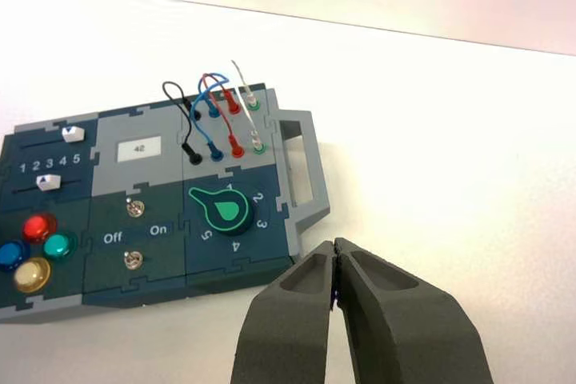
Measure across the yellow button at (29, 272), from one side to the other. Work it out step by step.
Physical size ≈ 3.0 cm
Edge pixels: (21, 264), (43, 286)
Size in pixels = sqrt((43 - 21)^2 + (286 - 264)^2) = 31 px
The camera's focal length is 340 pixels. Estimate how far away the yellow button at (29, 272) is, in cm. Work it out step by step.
Distance = focal length * physical size / size in pixels = 340 * 3.0 / 31 = 32.9 cm
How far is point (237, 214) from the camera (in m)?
0.312
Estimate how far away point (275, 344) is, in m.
0.070
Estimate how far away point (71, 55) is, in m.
0.524
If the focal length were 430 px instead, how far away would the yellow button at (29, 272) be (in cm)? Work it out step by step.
Distance = focal length * physical size / size in pixels = 430 * 3.0 / 31 = 41.6 cm
